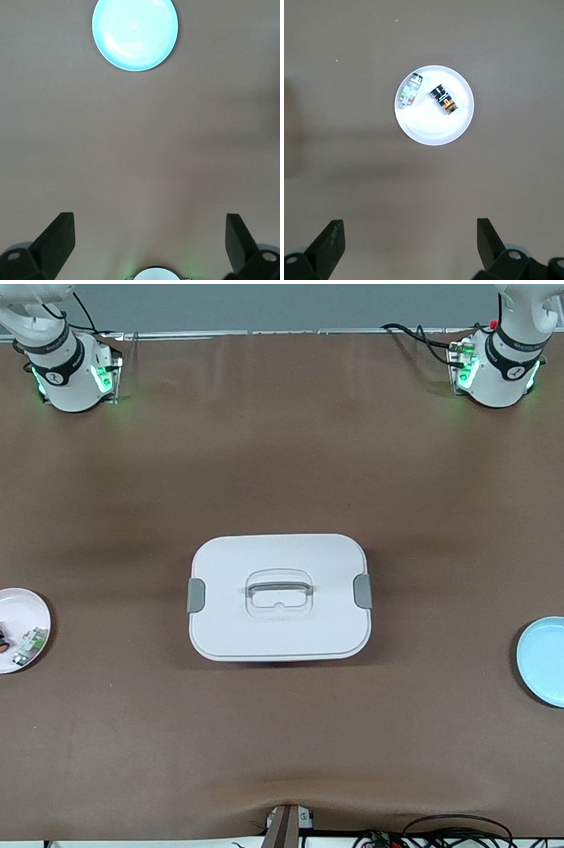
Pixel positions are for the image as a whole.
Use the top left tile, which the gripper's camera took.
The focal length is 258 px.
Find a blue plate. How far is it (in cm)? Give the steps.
Location: (134, 25)
Edge pixels: (92, 25), (178, 25)
Size in pixels = 178 − 92 = 86 px
True size ≈ 18.5 cm
Depth = focal length × true size / size in pixels = 258 × 18.5 / 86 = 55.5 cm
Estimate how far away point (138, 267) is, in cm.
72.0
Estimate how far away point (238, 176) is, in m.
0.643
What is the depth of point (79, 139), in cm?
63.4
